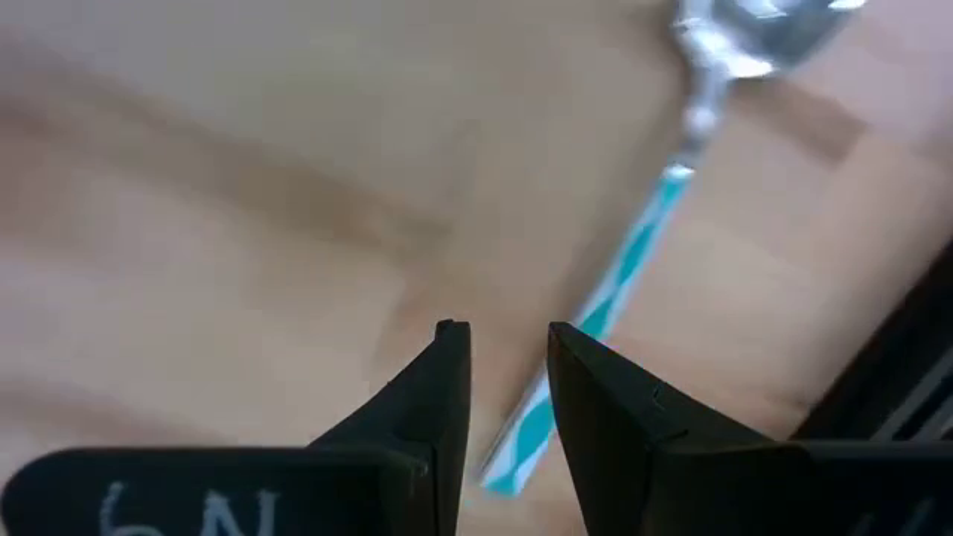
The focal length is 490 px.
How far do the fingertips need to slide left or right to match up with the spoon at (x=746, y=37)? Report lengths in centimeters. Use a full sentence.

The left-right offset of the spoon at (x=746, y=37) with respect to the end effector is 6.3 centimeters right.

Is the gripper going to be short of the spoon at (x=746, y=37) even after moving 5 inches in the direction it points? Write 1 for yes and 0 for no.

0

